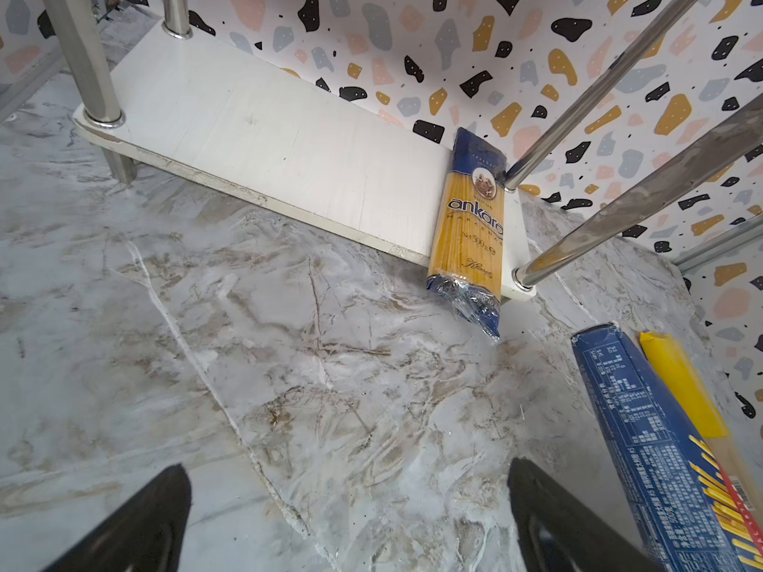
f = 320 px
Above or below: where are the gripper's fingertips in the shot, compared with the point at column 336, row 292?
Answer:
below
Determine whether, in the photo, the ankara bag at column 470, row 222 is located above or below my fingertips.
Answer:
above
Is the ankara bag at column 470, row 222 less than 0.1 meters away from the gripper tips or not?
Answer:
no
